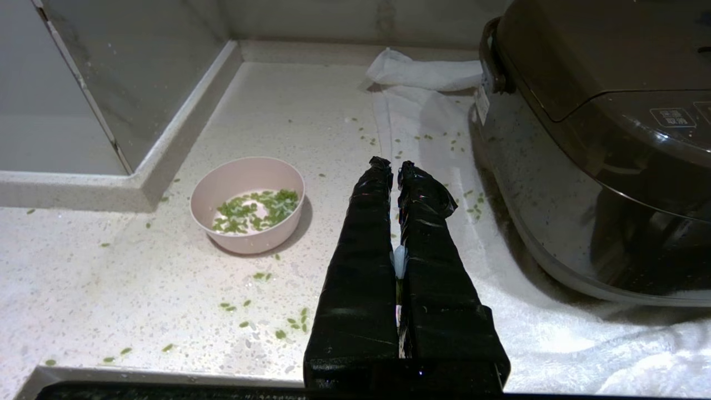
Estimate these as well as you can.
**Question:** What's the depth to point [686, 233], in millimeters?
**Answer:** 238

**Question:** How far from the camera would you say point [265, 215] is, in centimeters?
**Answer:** 41.6

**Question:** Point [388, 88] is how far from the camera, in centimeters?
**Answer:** 63.2

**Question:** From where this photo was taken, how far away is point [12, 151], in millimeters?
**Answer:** 379

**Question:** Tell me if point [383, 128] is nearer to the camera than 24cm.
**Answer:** no

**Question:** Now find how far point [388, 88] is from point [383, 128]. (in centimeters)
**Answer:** 11.4

